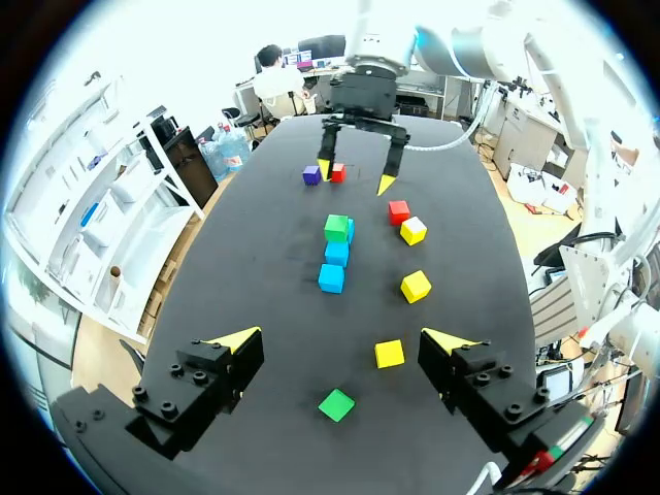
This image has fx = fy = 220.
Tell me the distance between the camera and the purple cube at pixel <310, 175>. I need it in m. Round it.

0.4 m

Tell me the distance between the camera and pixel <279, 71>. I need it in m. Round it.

1.4 m

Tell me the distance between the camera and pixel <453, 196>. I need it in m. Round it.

0.4 m

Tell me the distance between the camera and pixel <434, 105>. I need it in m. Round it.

2.2 m

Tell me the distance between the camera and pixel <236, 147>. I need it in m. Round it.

1.8 m

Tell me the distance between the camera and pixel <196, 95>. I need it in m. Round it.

1.5 m

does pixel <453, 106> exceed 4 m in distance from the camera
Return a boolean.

false

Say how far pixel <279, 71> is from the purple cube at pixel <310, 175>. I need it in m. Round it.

1.8 m

